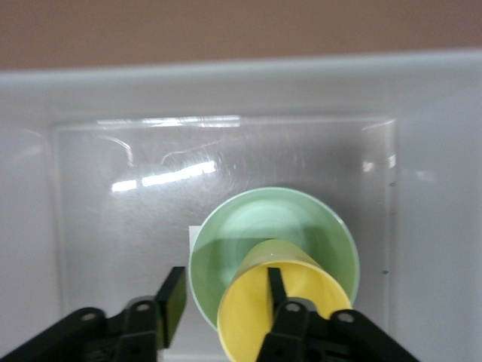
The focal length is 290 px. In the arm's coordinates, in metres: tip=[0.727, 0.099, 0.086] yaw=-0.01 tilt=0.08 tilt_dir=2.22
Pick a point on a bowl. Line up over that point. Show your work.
Bowl: pixel (263, 223)
Going straight down, the gripper lands at: (225, 292)
Error right in the picture ≈ 0.023 m
Error up in the picture ≈ 0.027 m
Picture right, in the arm's axes = (cos(yaw), sin(yaw)) = (cos(-0.01), sin(-0.01)) = (1.000, -0.010)
Picture up, in the arm's axes = (-sin(yaw), cos(yaw)) = (0.010, 1.000)
Move = error right × picture right + error up × picture up = 0.023 × (1.000, -0.010) + 0.027 × (0.010, 1.000) = (0.023, 0.027) m
Goal = tip + move = (0.727, 0.099) + (0.023, 0.027) = (0.750, 0.126) m
Length of the move = √(0.023² + 0.027²) = 0.035 m
Already lined up (within 0.02 m)? 0.035 ≥ 0.02, so no
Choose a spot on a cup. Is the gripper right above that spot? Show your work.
Cup: pixel (252, 305)
Going straight down, the gripper lands at: (225, 292)
Error right in the picture ≈ 0.014 m
Error up in the picture ≈ -0.020 m
Picture right, in the arm's axes = (cos(yaw), sin(yaw)) = (cos(-0.01), sin(-0.01)) = (1.000, -0.010)
Picture up, in the arm's axes = (-sin(yaw), cos(yaw)) = (0.010, 1.000)
Move = error right × picture right + error up × picture up = 0.014 × (1.000, -0.010) + (-0.020) × (0.010, 1.000) = (0.014, -0.020) m
Goal = tip + move = (0.727, 0.099) + (0.014, -0.020) = (0.741, 0.079) m
Length of the move = √(0.014² + (-0.020)²) = 0.024 m
Lined up (within 0.02 m)? 0.024 ≥ 0.02, so no
